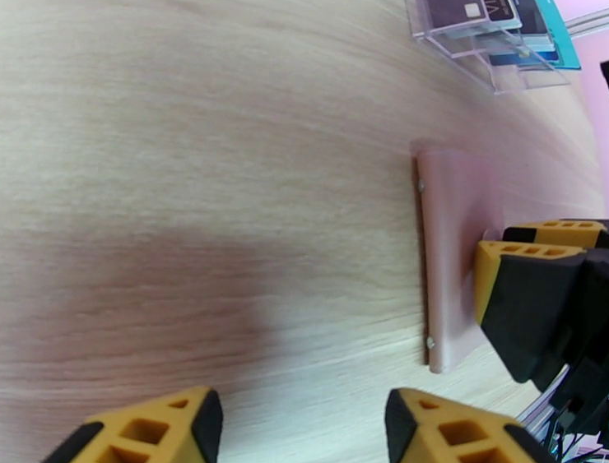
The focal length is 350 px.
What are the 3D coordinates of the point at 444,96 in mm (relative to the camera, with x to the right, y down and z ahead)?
(82, -79, 178)

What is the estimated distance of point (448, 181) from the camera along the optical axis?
0.150 meters

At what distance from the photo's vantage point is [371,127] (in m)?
0.146

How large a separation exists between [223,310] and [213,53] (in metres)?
0.091

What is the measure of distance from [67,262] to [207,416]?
0.061 meters

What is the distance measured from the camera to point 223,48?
113 millimetres

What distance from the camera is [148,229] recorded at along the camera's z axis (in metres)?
0.099

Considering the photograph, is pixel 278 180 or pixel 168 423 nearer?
pixel 168 423

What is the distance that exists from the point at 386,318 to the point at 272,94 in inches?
4.04

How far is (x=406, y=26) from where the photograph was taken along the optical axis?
0.553 feet

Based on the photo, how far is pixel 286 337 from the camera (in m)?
0.120

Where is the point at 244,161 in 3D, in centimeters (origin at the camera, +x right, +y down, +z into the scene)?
(-2.0, -2.4, 11.6)

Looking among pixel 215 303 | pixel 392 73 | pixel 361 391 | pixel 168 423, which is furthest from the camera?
pixel 392 73

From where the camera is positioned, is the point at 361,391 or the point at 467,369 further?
the point at 467,369

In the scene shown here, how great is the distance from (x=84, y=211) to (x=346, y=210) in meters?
0.096

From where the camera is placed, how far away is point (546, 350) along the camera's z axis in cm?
10.7

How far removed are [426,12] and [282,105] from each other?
13.4cm

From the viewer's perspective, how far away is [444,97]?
0.585 feet

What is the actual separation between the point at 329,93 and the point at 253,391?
0.120 meters

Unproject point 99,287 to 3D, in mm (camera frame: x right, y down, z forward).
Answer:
(-61, 17, 90)

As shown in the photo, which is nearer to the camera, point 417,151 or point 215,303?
point 215,303

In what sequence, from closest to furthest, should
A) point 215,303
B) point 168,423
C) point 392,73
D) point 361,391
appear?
point 168,423, point 215,303, point 361,391, point 392,73

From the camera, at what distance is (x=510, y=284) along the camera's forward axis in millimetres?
118
